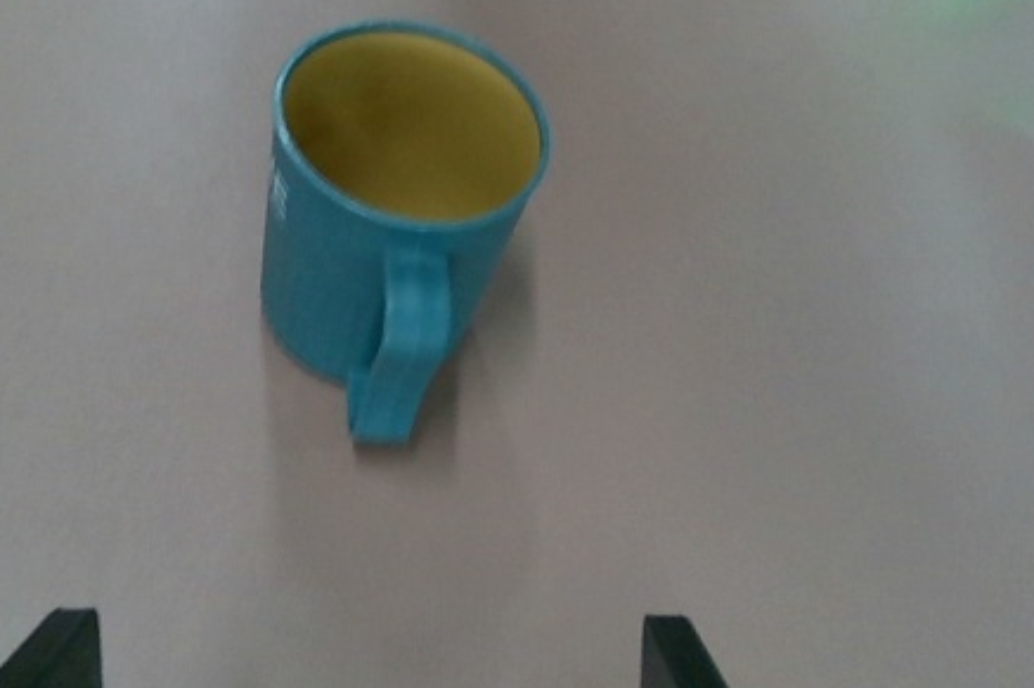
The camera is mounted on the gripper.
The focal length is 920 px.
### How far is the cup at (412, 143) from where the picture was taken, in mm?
304 mm

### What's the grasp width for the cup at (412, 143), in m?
0.071 m

